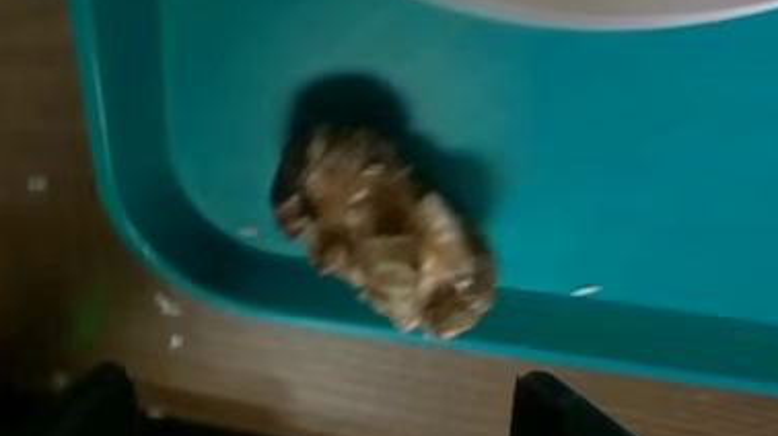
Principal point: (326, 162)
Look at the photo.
Describe the brown food chunk's position with the gripper's fingertips as the reference point: three values x, y, z in m, camera axes x right, y down, z forward.
[0.016, -0.016, 0.071]

